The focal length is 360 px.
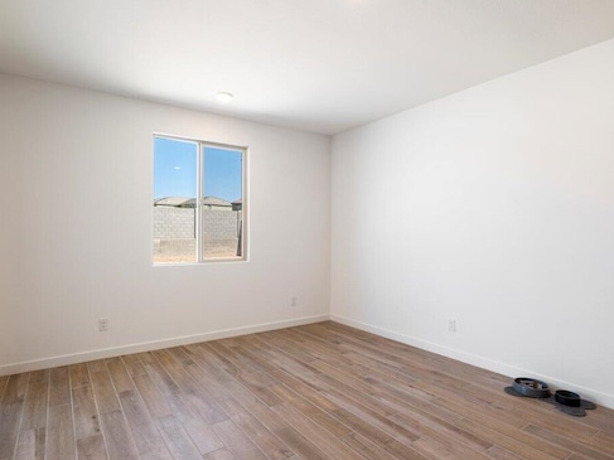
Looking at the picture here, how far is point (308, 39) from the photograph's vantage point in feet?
8.81

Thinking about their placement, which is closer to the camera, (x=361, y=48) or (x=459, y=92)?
(x=361, y=48)

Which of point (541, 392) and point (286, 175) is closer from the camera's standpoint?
point (541, 392)

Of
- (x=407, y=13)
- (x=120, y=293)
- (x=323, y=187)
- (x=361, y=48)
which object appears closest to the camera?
(x=407, y=13)

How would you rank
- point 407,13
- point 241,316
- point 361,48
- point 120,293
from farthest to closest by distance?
point 241,316
point 120,293
point 361,48
point 407,13

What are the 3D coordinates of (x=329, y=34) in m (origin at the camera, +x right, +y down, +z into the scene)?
(0.16, -1.41, 2.63)

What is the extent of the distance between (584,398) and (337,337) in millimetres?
2362

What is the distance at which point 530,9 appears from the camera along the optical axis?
2.37m

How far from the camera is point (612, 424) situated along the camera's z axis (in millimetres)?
2416

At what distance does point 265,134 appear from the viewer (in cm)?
469

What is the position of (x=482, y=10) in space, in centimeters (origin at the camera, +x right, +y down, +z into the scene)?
(112, -141, 238)

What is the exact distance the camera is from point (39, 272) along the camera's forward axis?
3.18 m

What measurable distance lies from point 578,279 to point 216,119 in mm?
3900

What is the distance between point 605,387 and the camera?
2679 mm

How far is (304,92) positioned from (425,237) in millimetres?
2009

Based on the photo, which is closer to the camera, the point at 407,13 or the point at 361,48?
the point at 407,13

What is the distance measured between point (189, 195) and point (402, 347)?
3.01 metres

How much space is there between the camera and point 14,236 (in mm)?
3079

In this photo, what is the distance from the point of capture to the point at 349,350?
3840mm

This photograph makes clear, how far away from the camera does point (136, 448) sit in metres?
2.01

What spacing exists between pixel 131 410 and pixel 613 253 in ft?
11.9

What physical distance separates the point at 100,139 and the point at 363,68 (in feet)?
8.67

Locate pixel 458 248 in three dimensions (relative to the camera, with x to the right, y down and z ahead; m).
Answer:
(1.52, 0.19, 3.66)
